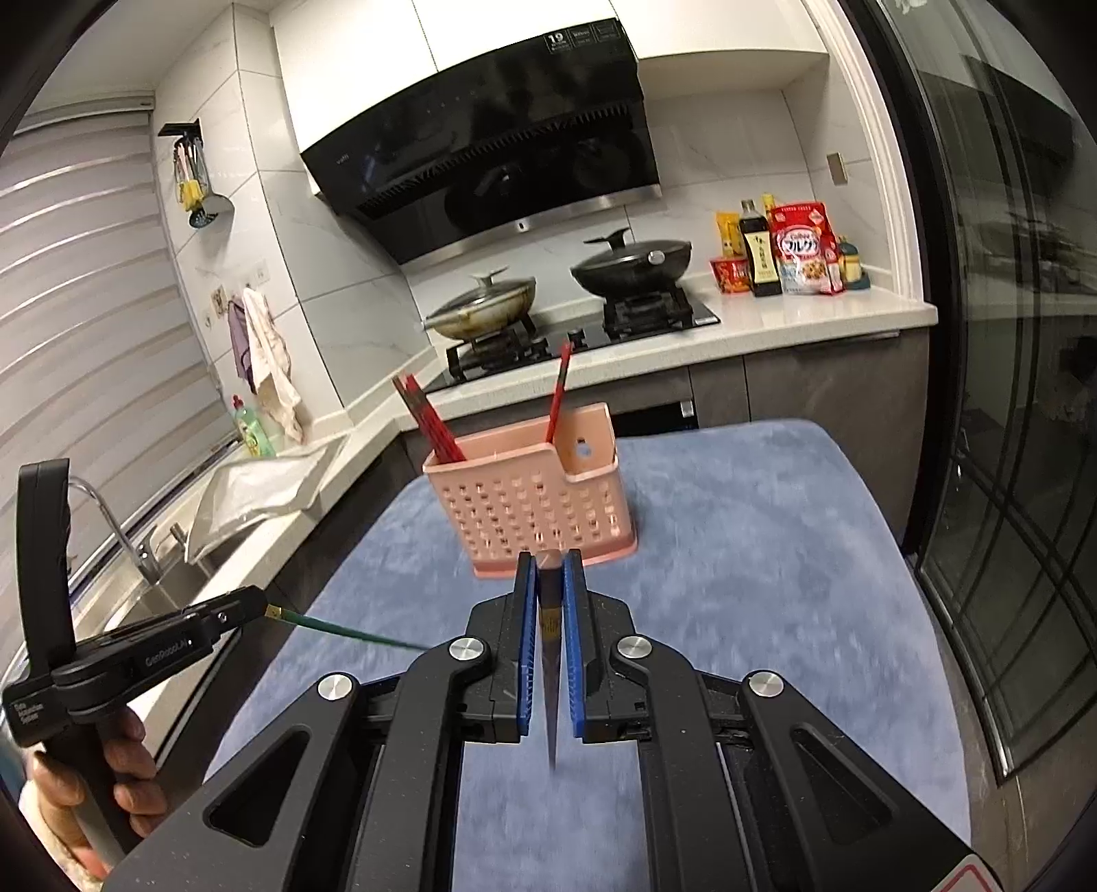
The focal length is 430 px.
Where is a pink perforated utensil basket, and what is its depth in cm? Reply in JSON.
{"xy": [523, 493], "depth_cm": 40.6}
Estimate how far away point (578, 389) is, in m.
0.88
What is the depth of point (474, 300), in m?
1.03
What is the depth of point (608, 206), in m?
1.13
